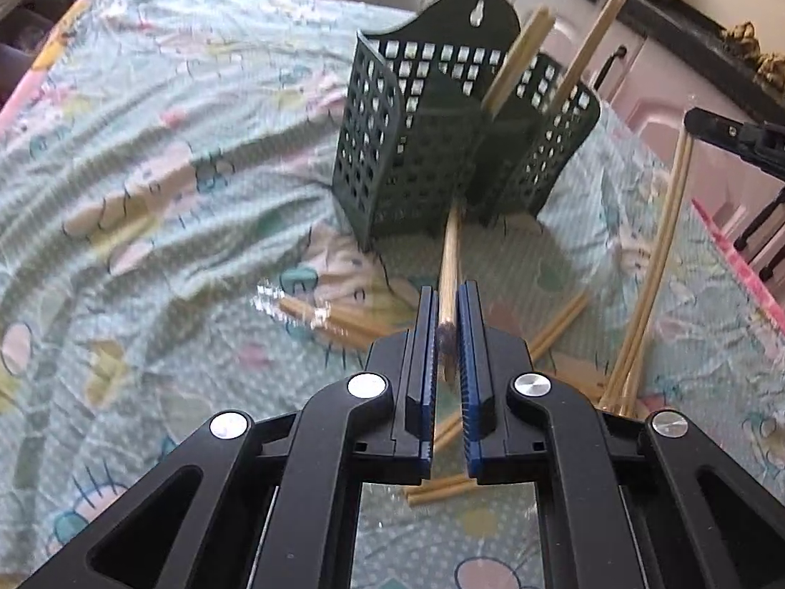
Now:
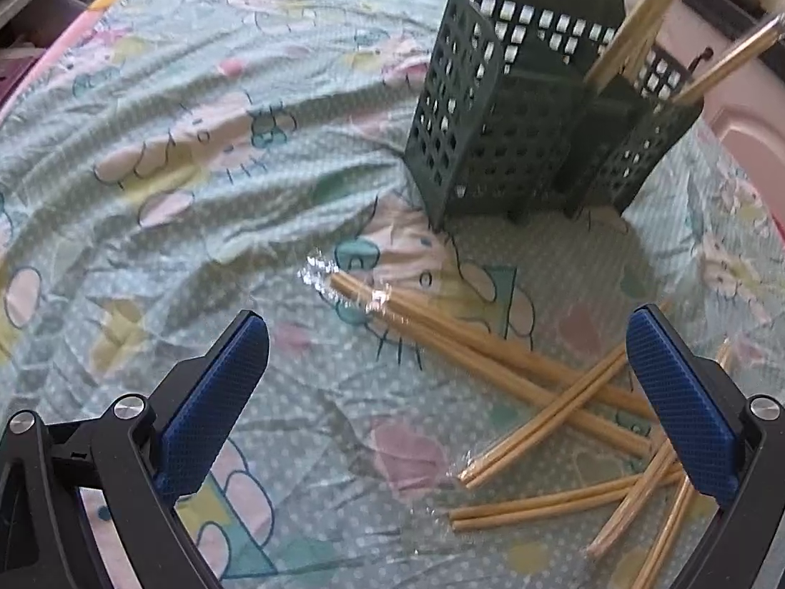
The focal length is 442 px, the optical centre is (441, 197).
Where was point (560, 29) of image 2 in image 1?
[461, 60]
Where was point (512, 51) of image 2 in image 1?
[418, 84]
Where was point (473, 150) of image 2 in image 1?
[388, 180]
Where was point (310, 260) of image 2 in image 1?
[260, 289]
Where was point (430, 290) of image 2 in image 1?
[364, 304]
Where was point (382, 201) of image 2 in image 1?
[315, 231]
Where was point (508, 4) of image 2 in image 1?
[411, 44]
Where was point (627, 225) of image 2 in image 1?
[542, 227]
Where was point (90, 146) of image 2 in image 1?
[55, 205]
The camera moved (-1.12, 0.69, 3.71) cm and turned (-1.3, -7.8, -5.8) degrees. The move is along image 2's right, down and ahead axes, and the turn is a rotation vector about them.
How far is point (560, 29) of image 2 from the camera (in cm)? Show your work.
In image 1: (461, 60)
Lens distortion: too large to triangulate
Depth ≈ 27.0 cm
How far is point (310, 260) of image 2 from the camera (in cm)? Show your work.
In image 1: (260, 289)
Lens distortion: too large to triangulate
Depth ≈ 21.4 cm
